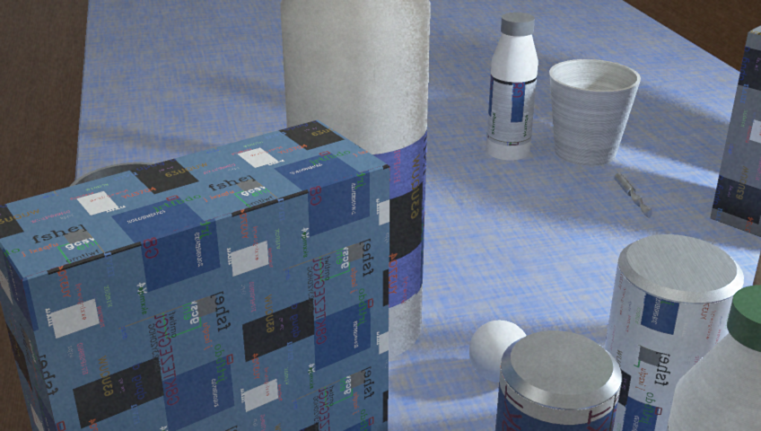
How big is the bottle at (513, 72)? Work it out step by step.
Real size ≈ 13.8 cm
Edge pixels: (506, 159), (518, 13)
Size in the image = √((518 − 506)² + (159 − 13)²) = 146 px
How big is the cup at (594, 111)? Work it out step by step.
Real size ≈ 10.7 cm
Edge pixels: (594, 59), (594, 165)
Size in the image = 165 − 59 = 106 px
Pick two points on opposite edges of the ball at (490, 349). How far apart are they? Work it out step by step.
Real size ≈ 3.7 cm
Edge pixels: (478, 372), (506, 322)
Size in the image = √((506 − 478)² + (372 − 322)²) = 57 px
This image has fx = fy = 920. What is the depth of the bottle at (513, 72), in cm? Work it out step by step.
Depth = focal length × real size ÷ size in the image = 920 × 13.8 ÷ 146 = 87.0 cm
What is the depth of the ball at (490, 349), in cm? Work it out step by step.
Depth = focal length × real size ÷ size in the image = 920 × 3.7 ÷ 57 = 59.7 cm
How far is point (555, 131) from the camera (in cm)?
87.9
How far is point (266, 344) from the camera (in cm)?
41.2
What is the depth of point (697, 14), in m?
3.646
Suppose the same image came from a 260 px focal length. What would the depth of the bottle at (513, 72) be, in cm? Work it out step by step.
Depth = focal length × real size ÷ size in the image = 260 × 13.8 ÷ 146 = 24.6 cm
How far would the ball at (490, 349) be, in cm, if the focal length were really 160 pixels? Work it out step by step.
Depth = focal length × real size ÷ size in the image = 160 × 3.7 ÷ 57 = 10.4 cm
